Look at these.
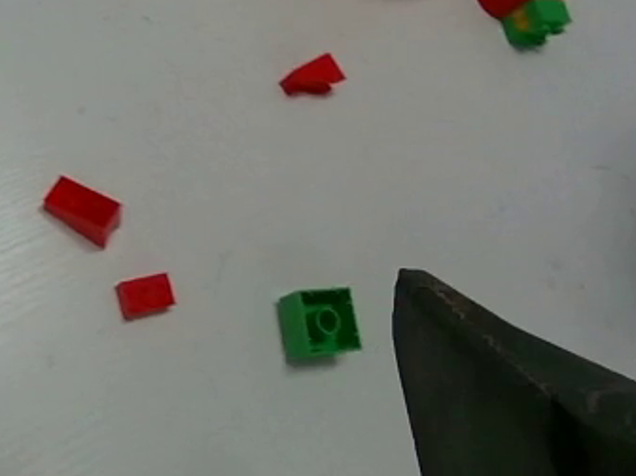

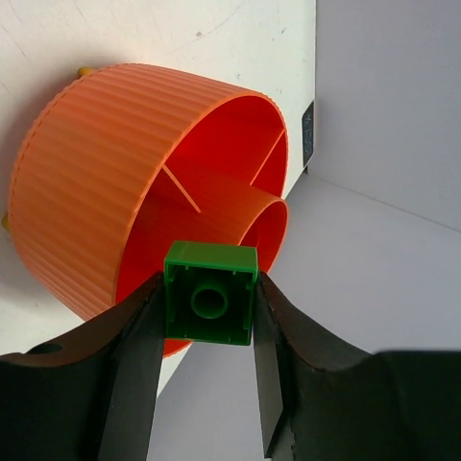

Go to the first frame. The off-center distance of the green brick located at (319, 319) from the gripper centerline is 6 centimeters right.
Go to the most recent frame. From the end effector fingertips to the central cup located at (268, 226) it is 8 centimeters.
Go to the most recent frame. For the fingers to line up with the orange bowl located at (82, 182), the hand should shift 5 centimeters left.
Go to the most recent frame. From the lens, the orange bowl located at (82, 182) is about 15 centimeters away.
